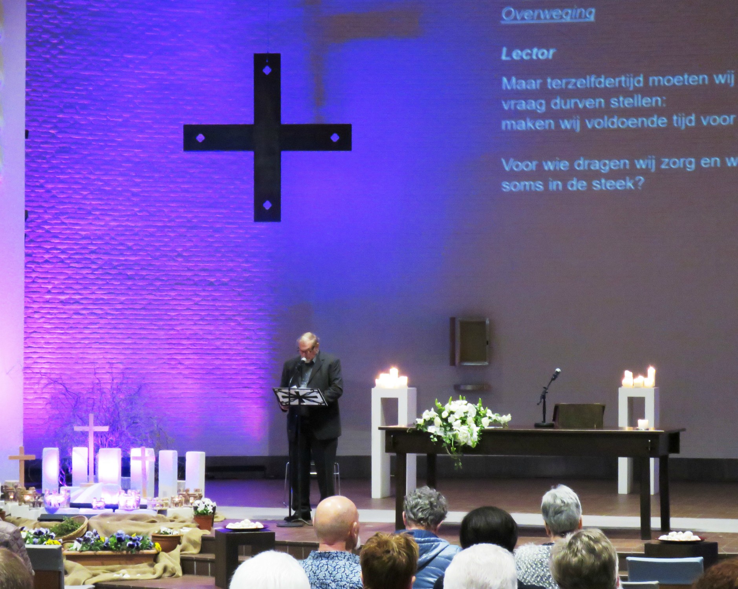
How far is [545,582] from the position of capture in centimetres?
680

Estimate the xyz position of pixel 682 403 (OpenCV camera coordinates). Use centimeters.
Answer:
(291, 102, 1878)

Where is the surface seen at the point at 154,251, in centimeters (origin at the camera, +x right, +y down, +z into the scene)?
(-208, -42, 1961)

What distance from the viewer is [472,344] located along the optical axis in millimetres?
19021

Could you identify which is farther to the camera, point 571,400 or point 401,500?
point 571,400

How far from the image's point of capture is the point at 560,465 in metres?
19.2

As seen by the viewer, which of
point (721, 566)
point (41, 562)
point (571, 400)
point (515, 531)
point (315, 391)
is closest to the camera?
point (721, 566)

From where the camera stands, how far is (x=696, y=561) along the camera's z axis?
823 cm

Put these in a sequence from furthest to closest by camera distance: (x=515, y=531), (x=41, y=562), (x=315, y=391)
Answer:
1. (x=315, y=391)
2. (x=41, y=562)
3. (x=515, y=531)

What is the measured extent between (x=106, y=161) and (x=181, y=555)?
297 inches

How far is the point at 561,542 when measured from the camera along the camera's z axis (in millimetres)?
5398

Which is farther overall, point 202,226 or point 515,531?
point 202,226

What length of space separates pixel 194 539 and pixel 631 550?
9.79ft

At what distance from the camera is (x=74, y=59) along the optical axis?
19629 millimetres

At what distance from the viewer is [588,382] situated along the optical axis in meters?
19.0

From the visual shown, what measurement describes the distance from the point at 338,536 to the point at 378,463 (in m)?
9.92

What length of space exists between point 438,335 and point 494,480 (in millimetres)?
1493

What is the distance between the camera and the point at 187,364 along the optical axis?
19599mm

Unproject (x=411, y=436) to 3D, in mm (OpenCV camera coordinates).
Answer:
(280, 945, 13456)

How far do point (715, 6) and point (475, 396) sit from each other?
4294 mm

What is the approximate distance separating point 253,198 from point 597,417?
610cm

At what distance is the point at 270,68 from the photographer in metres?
18.8

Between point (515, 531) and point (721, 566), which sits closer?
point (721, 566)
